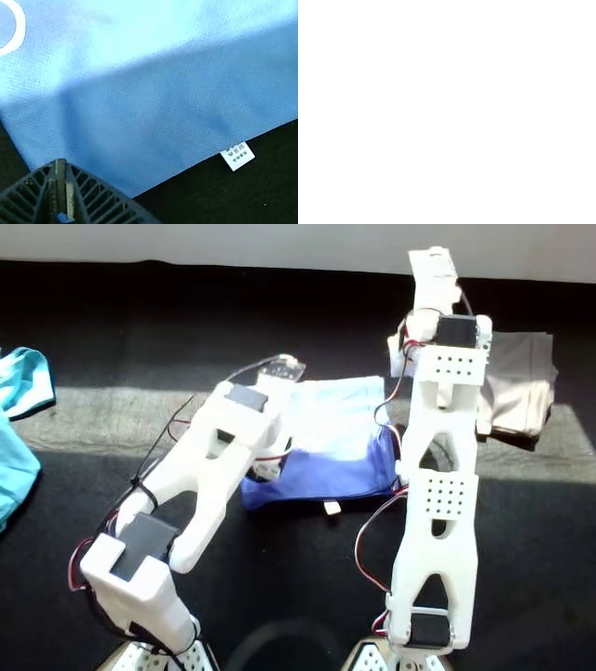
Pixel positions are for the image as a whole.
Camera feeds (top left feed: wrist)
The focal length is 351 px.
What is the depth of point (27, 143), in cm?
16.9
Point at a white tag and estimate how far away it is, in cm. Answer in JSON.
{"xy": [235, 156], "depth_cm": 20.1}
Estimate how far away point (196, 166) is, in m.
0.202
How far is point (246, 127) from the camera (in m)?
0.188
